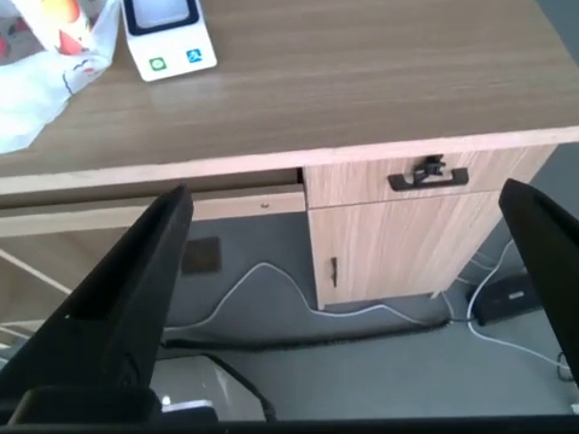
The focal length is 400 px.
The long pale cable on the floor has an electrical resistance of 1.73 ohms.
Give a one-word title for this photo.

Desk

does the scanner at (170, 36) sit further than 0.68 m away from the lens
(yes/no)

no

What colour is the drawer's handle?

The drawer's handle is black.

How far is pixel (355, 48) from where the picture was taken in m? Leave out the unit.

0.510

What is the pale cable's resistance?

1.73 ohms

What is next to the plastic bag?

A device with green and blue icons is next to the plastic bag.

